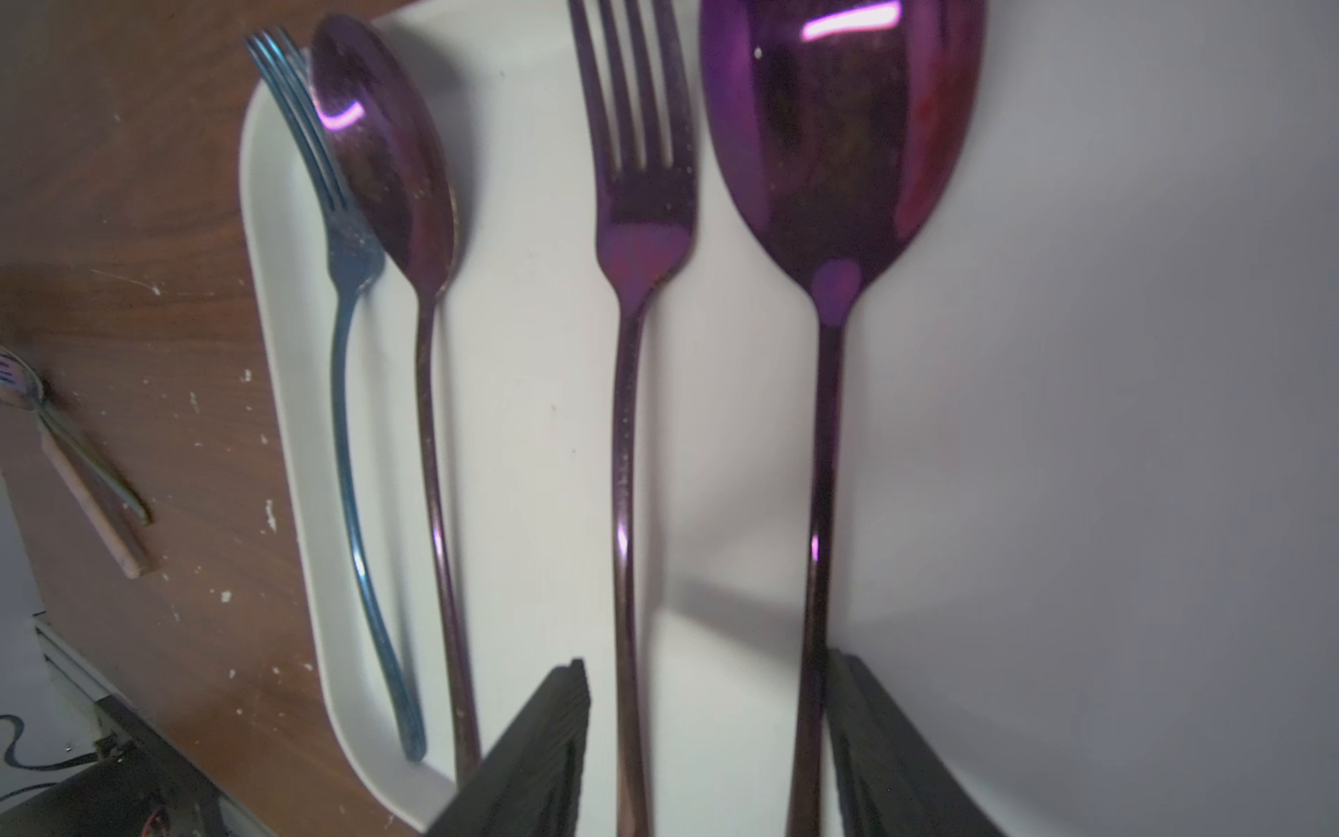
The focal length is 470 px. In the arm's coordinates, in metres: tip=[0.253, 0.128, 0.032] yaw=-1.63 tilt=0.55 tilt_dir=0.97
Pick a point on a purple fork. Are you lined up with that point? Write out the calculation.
Purple fork: pixel (639, 216)
Spot straight below the gripper: (712, 645)
Gap right in the image ≈ -0.014 m
Gap up in the image ≈ 0.087 m
Image right, in the arm's axes = (cos(yaw), sin(yaw)) = (cos(-1.63), sin(-1.63)) = (-0.059, -0.998)
Image up, in the arm's axes = (-sin(yaw), cos(yaw)) = (0.998, -0.059)
Move = gap right * image right + gap up * image up = -0.014 * (-0.059, -0.998) + 0.087 * (0.998, -0.059) = (0.088, 0.009) m
Goal = tip + move = (0.253, 0.128) + (0.088, 0.009) = (0.341, 0.137) m
Distance to move = sqrt(0.088^2 + 0.009^2) = 0.088 m
Lined up (within 0.02 m)? 0.088 >= 0.02, so no
